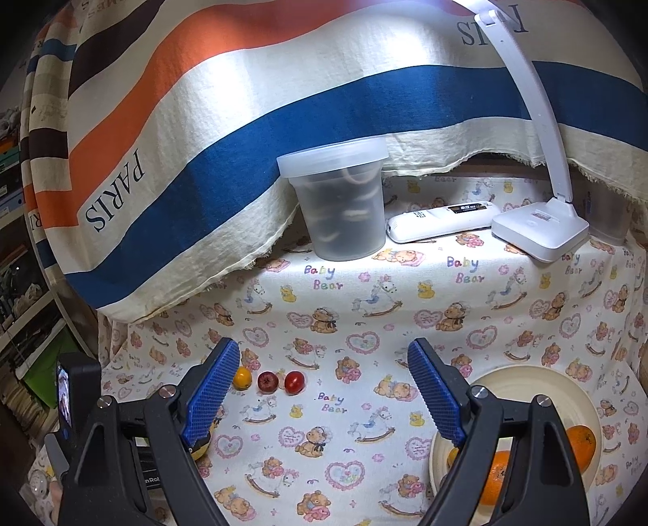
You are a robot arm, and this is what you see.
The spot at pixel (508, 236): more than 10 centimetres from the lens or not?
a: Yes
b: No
a: Yes
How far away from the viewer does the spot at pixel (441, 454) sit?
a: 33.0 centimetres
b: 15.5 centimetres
b: 15.5 centimetres
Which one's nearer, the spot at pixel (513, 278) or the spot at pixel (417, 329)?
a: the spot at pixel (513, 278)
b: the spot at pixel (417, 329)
a: the spot at pixel (513, 278)
